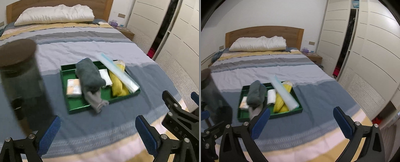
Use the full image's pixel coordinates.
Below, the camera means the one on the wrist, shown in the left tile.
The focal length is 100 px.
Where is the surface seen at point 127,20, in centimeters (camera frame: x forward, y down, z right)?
(168.9, -130.0, 59.4)

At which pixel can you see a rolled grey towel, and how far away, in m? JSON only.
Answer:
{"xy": [89, 76], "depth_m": 0.304}

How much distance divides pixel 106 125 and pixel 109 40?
0.683 m

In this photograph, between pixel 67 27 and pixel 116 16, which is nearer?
pixel 67 27

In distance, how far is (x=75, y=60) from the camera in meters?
0.480

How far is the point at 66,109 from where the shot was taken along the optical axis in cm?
29.5

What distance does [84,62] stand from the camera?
0.353m

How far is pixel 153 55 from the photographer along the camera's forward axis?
4.731ft

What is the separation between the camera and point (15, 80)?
0.373 ft

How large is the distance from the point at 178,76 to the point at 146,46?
77.3 centimetres

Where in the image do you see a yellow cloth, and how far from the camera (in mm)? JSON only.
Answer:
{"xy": [117, 84], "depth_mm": 370}

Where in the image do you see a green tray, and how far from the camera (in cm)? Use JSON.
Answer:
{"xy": [71, 107], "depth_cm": 30.1}

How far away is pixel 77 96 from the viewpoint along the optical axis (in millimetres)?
324

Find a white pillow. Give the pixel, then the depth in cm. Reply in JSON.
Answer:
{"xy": [56, 15], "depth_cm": 85.8}

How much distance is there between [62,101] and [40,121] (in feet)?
0.347

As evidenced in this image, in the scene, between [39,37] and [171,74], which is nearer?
[39,37]

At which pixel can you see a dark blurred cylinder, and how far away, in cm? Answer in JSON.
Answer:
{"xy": [20, 72], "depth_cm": 11.9}

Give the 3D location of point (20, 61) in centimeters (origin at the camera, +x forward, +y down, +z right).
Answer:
(11.1, -3.5, -12.4)

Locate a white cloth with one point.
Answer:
[105,77]

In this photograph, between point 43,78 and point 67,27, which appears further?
point 67,27

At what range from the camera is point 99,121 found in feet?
0.952

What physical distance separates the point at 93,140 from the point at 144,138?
212 mm

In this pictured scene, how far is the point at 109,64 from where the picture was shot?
438mm
